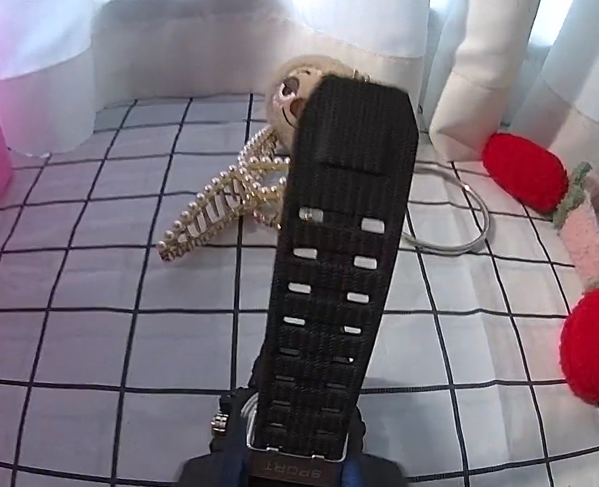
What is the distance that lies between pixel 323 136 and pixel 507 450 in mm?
155

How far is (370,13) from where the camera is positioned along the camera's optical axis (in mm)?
215

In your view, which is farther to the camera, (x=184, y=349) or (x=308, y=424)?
(x=184, y=349)

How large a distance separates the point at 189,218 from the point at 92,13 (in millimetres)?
174

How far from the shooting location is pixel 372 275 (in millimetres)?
86

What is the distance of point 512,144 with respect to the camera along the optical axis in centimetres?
25.9

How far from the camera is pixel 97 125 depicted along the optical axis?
286mm

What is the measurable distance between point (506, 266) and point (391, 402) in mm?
116

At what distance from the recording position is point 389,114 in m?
0.081

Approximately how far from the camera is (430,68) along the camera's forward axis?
255 mm

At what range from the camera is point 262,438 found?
0.096 metres

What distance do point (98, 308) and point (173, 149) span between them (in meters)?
0.125

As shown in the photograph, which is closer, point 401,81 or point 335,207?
point 335,207

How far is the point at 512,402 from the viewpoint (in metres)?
0.166

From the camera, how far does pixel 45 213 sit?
0.221 metres

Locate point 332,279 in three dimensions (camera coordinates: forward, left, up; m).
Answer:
(0.088, -0.007, -0.008)

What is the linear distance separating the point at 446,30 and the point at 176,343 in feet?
0.790

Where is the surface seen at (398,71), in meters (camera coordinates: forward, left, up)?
(0.239, -0.060, 0.108)

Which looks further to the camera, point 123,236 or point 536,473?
point 123,236

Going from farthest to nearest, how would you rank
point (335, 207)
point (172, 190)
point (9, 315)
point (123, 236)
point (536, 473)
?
point (172, 190) > point (123, 236) > point (9, 315) > point (536, 473) > point (335, 207)

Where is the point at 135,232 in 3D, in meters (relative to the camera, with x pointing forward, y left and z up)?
(0.214, 0.088, 0.008)

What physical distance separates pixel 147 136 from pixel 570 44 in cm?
30.3

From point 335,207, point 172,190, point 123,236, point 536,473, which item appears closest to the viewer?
point 335,207
